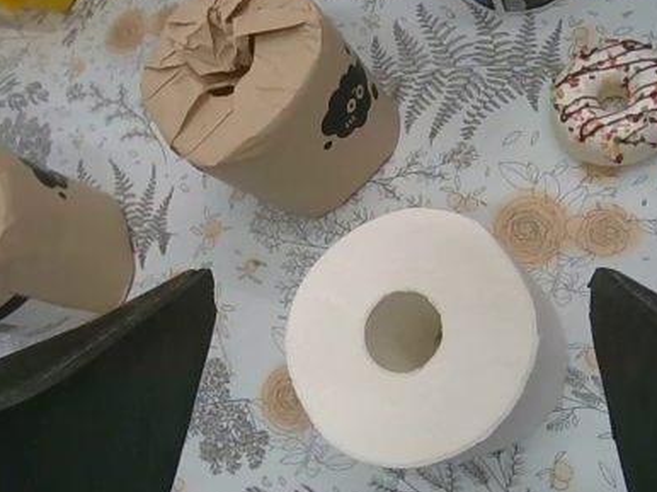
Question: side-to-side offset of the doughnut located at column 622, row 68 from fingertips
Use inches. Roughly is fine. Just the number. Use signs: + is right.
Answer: +5

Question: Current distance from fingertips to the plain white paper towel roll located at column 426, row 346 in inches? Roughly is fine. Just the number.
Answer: 6

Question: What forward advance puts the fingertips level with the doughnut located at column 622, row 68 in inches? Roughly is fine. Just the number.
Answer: 8

